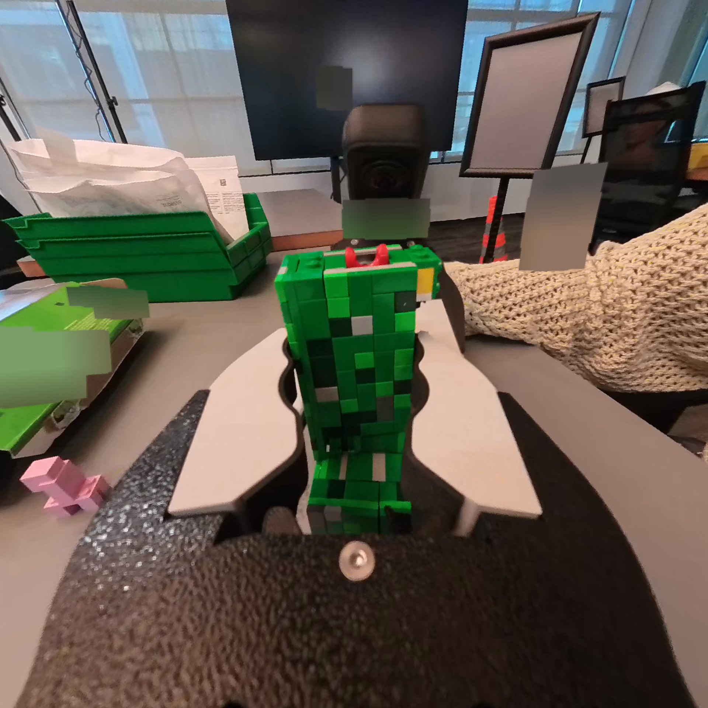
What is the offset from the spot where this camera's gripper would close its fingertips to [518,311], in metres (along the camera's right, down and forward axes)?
(0.164, -0.033, 0.152)

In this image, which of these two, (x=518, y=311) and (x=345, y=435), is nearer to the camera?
(x=345, y=435)

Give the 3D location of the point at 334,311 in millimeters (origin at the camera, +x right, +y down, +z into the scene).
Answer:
(-7, -16, 110)

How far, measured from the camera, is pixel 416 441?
2.97 inches

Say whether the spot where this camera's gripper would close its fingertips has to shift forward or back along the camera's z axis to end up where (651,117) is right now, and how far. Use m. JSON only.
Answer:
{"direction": "forward", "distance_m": 1.274}

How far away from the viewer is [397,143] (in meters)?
0.139

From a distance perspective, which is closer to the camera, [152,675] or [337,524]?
[152,675]

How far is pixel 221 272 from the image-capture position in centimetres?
42.9

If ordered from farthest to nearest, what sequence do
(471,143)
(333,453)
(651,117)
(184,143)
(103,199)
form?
(184,143)
(651,117)
(471,143)
(103,199)
(333,453)

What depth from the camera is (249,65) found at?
6.604 feet

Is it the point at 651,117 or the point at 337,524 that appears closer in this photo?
the point at 337,524

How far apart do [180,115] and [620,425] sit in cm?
426.5

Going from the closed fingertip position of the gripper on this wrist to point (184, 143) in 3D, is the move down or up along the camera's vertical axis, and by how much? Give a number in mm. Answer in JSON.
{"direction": "up", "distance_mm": 2230}

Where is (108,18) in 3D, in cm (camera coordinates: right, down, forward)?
(-216.1, -295.3, 261.5)

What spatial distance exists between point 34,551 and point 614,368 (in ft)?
1.545

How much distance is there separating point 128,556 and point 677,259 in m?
0.385

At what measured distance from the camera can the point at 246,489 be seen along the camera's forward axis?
0.064 m

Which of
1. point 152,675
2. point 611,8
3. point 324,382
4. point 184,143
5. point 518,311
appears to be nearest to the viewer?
point 152,675

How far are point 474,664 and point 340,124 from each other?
9.481ft

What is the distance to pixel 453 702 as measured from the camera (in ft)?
0.121

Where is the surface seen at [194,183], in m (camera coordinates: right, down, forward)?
(-0.199, -0.214, 0.371)

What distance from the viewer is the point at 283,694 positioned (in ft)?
0.122

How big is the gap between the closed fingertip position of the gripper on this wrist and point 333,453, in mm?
61

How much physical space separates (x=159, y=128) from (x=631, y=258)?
4.226 m

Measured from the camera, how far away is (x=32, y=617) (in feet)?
0.470

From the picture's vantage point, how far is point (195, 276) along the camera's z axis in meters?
0.434

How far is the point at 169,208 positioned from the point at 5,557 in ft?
1.204
